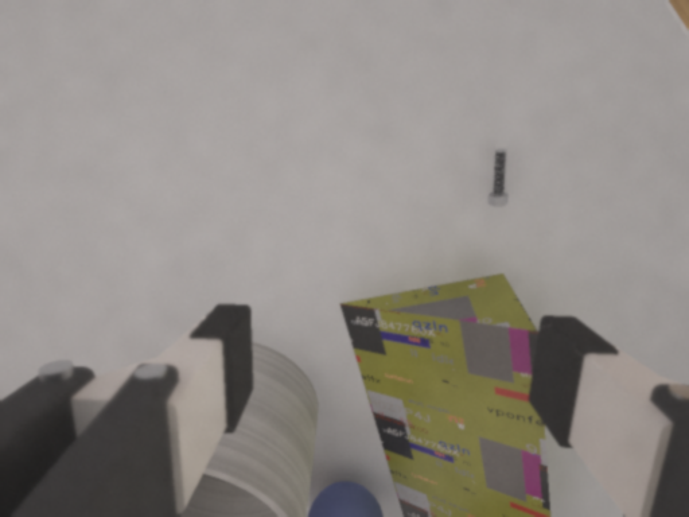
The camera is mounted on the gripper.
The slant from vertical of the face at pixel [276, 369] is 2 degrees.
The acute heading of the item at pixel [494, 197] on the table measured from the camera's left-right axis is 84 degrees.
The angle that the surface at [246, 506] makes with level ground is 89 degrees.
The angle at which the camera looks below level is 64 degrees.
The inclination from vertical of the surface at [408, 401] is 60 degrees.
